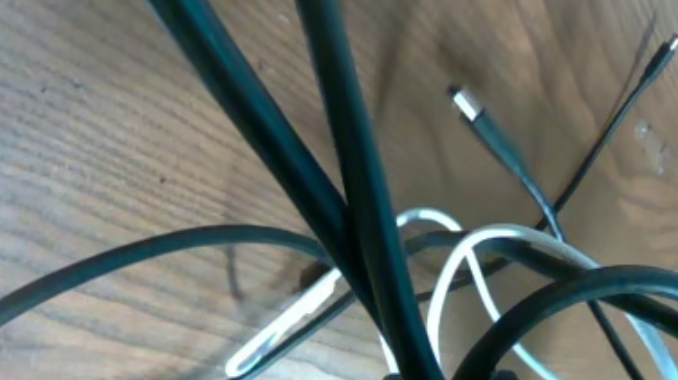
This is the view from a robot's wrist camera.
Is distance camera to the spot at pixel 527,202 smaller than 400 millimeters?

Yes

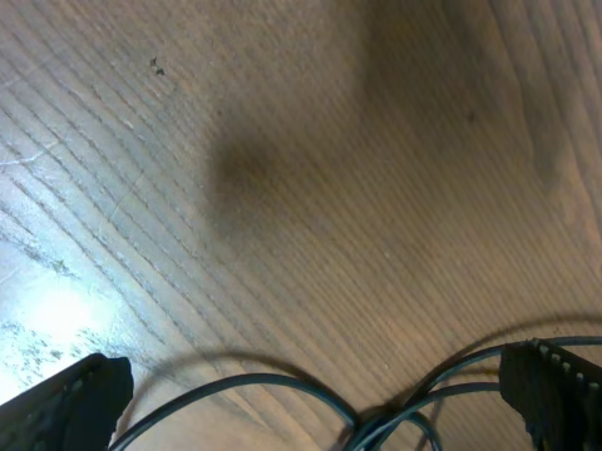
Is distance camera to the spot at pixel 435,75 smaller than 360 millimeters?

Yes

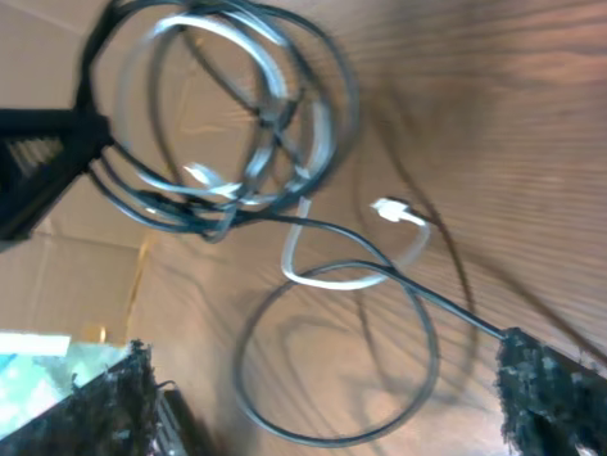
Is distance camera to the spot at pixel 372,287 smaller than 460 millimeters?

Yes

